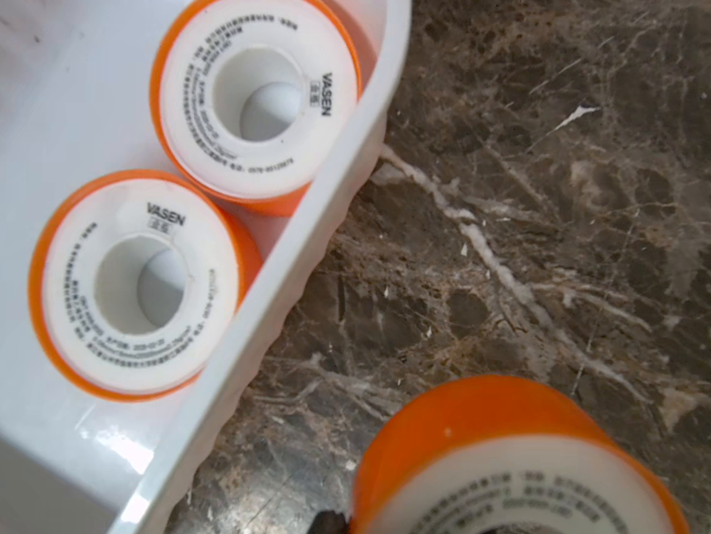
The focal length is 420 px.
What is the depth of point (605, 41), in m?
0.166
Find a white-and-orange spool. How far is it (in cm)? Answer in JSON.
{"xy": [144, 263], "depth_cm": 15.5}
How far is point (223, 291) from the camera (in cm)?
13.9
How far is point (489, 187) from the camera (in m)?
0.164
